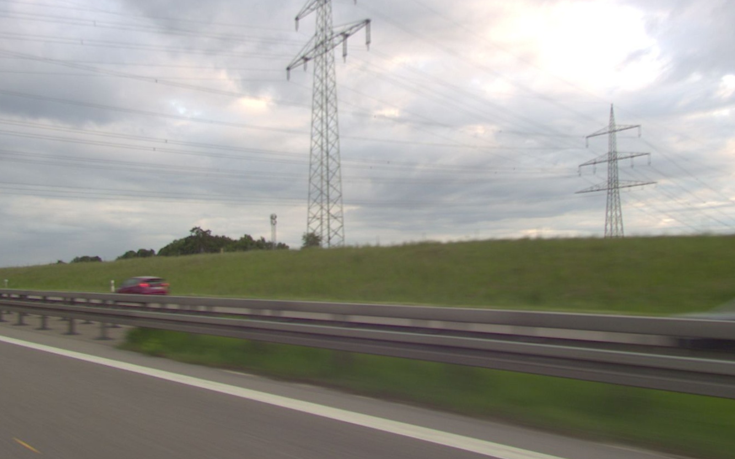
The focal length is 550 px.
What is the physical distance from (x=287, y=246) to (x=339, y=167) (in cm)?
2391

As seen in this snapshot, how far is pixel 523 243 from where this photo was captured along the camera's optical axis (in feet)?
117

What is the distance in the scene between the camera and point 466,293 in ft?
92.5

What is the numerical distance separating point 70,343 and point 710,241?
1152 inches

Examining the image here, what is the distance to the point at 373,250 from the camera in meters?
43.5

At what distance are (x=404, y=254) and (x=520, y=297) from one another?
48.4ft

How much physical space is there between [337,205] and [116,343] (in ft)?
212

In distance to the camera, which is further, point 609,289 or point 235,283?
point 235,283

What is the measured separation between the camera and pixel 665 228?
31540mm

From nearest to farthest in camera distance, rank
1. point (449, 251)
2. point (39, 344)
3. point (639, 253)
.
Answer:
point (39, 344)
point (639, 253)
point (449, 251)

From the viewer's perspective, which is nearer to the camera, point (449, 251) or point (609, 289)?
point (609, 289)

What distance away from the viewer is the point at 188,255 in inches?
2674

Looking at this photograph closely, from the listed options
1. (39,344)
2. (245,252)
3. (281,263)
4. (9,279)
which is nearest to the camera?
(39,344)

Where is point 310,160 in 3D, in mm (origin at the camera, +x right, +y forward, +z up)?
(-8002, 78287, 9369)

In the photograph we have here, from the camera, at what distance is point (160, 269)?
188ft

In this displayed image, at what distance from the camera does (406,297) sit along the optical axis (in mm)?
29330

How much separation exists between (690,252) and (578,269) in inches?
210

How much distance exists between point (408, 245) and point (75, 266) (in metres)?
55.7

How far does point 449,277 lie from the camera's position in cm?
3087

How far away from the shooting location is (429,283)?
1231 inches

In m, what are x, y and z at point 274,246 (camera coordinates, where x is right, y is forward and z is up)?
(-9.62, 57.33, -1.68)

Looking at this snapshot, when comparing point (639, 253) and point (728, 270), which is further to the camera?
point (639, 253)

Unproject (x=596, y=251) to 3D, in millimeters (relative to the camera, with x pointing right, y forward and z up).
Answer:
(12533, 29841, -1185)
